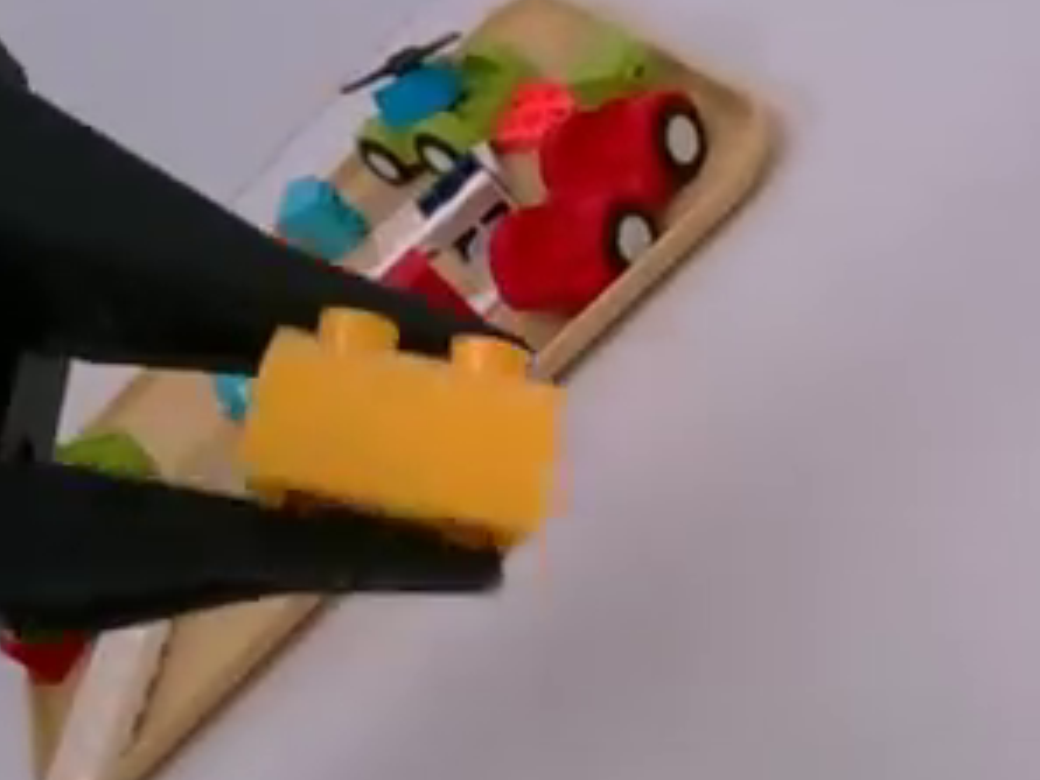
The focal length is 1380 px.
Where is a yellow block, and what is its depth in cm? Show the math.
Location: (365, 428)
Edges: (386, 516), (418, 358)
Size in the image = √((418 - 386)² + (516 - 358)²) = 161 px
Real size ≈ 1.8 cm
Depth = focal length × real size / size in the image = 1380 × 1.8 / 161 = 15.4 cm
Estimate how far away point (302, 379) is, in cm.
14.9
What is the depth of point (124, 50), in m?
0.734
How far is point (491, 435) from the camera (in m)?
0.148
